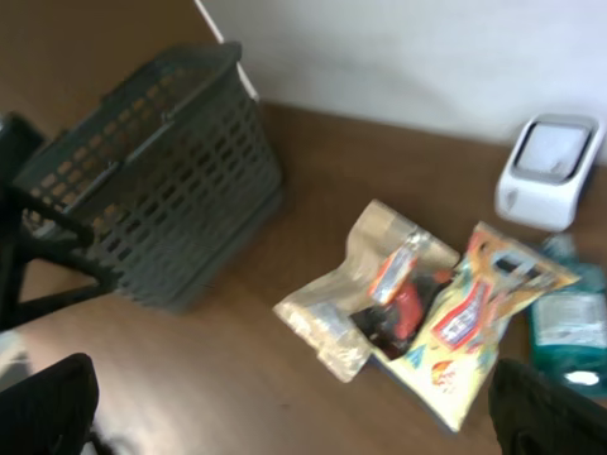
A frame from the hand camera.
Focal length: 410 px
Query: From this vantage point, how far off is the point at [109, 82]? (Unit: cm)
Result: 92.9 cm
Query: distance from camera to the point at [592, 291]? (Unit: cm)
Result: 43.0 cm
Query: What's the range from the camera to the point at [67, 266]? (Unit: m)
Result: 0.274 m
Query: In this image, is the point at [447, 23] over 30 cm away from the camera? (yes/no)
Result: yes
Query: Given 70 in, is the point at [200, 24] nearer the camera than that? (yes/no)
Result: yes
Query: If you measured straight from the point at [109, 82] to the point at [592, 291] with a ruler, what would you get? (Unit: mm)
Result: 984 mm
